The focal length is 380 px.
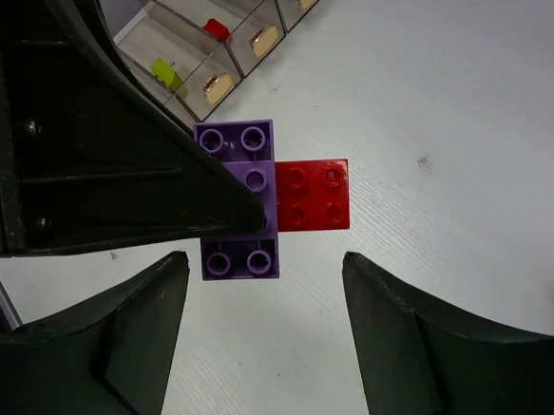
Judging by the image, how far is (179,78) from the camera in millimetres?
468

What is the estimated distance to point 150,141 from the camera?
120 millimetres

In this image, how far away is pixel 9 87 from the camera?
9.7cm

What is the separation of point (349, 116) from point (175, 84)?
8.55 inches

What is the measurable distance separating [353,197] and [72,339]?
337 millimetres

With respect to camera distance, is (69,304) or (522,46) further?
(69,304)

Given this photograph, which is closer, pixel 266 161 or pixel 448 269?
pixel 266 161

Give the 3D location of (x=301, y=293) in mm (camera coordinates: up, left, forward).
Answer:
(-83, -24, 362)

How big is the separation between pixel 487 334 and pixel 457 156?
13.27 inches

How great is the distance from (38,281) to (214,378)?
0.854 feet

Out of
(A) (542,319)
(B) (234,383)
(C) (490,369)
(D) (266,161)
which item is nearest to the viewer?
(C) (490,369)

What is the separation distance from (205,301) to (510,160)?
0.325 meters

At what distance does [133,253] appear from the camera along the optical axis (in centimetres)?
42.4

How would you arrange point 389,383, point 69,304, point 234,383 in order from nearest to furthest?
point 389,383 → point 234,383 → point 69,304

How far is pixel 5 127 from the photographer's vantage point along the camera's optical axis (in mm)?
99

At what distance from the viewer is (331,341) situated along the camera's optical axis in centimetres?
34.1

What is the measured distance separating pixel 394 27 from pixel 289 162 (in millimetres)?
356

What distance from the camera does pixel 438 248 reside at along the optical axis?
13.53 inches

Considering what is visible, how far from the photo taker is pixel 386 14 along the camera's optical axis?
17.39 inches

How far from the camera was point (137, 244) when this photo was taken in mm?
127

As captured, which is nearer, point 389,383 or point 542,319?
point 389,383

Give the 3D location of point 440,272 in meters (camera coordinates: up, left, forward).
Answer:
(-0.057, -0.145, 0.337)

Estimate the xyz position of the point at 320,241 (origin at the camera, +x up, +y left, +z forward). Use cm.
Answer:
(-3.4, -4.3, 37.3)
